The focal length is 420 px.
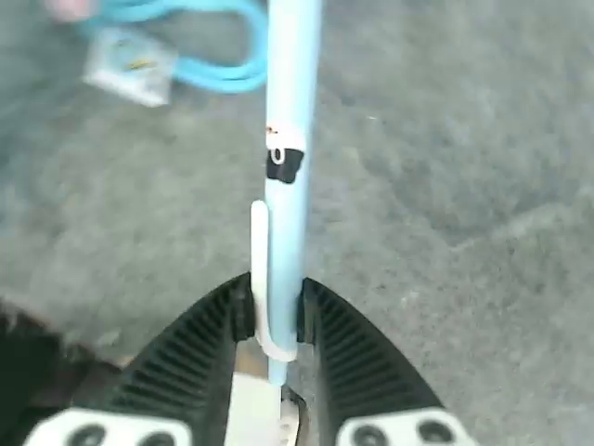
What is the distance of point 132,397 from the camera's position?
3.23 inches

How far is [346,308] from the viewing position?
0.386ft

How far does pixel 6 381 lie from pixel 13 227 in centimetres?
7.8

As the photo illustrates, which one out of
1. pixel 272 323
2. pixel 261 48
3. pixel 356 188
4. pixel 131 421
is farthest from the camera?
pixel 356 188

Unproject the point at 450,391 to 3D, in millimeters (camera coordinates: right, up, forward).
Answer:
(89, -103, 257)

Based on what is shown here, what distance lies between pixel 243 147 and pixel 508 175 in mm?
137

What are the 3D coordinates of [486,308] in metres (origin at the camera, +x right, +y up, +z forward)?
(0.104, -0.049, 0.241)

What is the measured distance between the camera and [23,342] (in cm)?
22.8

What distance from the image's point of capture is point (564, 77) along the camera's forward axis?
20.4cm

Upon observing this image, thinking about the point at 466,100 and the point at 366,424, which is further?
the point at 466,100

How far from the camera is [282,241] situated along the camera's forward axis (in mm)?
116

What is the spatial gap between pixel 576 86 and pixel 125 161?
22.6 cm

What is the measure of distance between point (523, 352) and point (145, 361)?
234 mm

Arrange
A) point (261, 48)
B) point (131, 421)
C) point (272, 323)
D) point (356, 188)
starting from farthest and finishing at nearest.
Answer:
1. point (356, 188)
2. point (261, 48)
3. point (272, 323)
4. point (131, 421)

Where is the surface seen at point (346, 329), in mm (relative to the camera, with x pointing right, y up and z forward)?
(11, -28, 110)

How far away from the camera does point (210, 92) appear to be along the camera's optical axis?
0.662ft

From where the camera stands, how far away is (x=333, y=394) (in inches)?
3.50

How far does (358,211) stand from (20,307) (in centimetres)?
19.5

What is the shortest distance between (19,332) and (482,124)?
270mm

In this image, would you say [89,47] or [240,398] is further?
[240,398]

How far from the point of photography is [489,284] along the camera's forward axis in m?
0.237

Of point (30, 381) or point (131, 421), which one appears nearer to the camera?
point (131, 421)

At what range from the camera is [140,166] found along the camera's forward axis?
21.2cm
